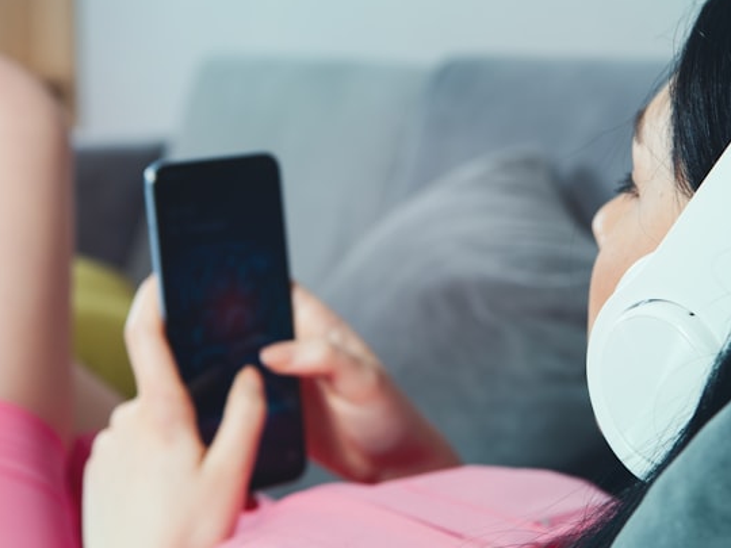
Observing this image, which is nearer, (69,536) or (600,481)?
(600,481)

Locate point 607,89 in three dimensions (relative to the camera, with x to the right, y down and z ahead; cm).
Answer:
(28, -21, 148)

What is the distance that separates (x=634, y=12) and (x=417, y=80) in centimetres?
32

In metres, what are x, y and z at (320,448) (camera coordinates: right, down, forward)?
(-0.03, 0.13, 1.01)

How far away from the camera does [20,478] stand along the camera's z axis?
0.95 meters

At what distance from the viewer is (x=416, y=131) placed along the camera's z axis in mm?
1768

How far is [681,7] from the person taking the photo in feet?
5.62

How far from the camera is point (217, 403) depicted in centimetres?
91

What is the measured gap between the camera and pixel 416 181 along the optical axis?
1.72 meters

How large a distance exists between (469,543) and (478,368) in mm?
475

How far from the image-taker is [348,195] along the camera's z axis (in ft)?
6.05

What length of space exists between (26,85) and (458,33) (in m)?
1.06

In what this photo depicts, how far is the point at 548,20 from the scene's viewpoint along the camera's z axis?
6.43 ft

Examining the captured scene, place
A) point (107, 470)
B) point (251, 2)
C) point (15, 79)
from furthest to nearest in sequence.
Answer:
point (251, 2) → point (15, 79) → point (107, 470)

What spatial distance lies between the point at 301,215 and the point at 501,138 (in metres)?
0.38

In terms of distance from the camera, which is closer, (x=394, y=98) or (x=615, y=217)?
(x=615, y=217)

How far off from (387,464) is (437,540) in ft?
0.87

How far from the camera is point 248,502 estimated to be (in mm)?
907

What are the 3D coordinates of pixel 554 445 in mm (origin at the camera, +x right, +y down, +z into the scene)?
(167, 152, 1140)

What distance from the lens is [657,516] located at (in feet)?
1.17

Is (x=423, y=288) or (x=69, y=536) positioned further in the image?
(x=423, y=288)

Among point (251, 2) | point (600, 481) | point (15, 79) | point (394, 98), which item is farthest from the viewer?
point (251, 2)

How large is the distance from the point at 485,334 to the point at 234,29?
1.73 meters
